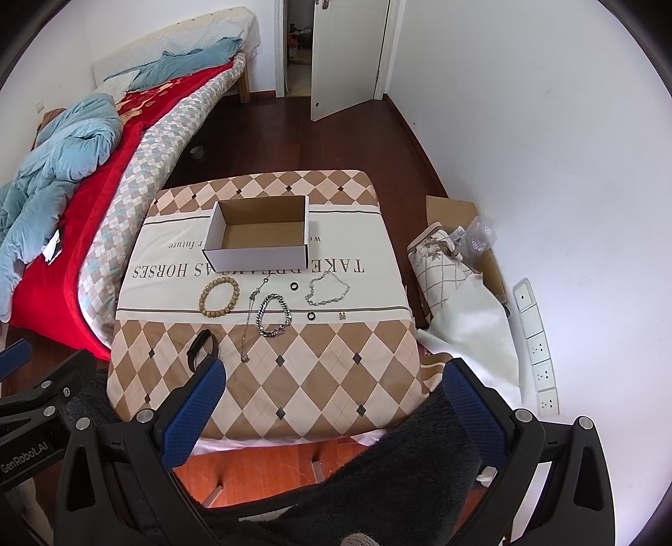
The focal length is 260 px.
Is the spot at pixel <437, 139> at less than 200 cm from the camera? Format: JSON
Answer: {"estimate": true}
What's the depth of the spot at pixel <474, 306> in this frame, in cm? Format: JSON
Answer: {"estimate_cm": 73.2}
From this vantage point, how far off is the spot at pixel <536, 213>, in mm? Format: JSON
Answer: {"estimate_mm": 606}
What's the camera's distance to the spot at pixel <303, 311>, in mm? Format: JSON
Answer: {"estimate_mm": 433}
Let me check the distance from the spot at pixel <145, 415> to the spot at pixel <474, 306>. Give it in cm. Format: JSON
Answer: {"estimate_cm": 84.2}
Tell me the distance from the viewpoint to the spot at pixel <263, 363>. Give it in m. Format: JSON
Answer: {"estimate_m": 0.386}
